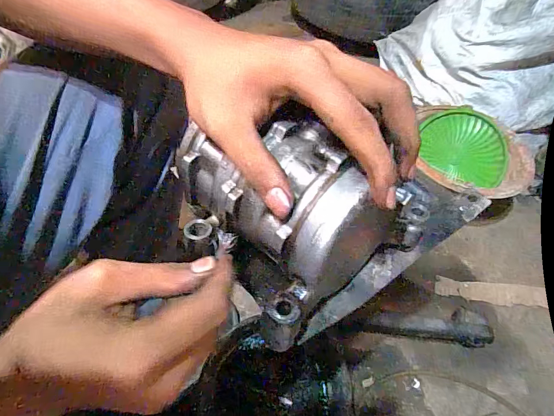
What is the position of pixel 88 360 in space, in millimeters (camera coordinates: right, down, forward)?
(-88, 71, 163)

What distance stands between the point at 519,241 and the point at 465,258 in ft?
0.491

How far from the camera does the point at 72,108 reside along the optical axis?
305mm

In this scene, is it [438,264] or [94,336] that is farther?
[438,264]

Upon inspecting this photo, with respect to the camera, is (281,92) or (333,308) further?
(333,308)

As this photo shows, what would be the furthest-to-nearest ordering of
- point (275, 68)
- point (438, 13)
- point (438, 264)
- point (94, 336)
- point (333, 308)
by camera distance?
point (438, 13) → point (438, 264) → point (333, 308) → point (275, 68) → point (94, 336)

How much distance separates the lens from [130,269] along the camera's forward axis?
198 millimetres

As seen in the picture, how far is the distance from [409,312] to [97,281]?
0.545 metres

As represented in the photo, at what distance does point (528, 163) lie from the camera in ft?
2.305

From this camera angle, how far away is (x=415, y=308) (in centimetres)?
62.2

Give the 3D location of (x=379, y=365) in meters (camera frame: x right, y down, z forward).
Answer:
(0.182, 0.279, 0.623)

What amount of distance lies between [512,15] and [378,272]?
79.7cm

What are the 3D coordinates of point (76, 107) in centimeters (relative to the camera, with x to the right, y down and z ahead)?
(-17.5, -8.7, 30.6)

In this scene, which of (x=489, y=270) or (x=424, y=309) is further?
(x=489, y=270)

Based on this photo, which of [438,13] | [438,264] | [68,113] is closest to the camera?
[68,113]

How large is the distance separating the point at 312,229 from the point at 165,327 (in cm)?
8.7

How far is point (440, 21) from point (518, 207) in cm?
48.2

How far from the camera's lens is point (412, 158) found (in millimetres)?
204

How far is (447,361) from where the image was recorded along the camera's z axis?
630 mm

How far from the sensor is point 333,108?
0.594ft

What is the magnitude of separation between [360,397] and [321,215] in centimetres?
52.8

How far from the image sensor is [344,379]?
1.717ft

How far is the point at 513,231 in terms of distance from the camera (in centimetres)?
79.5
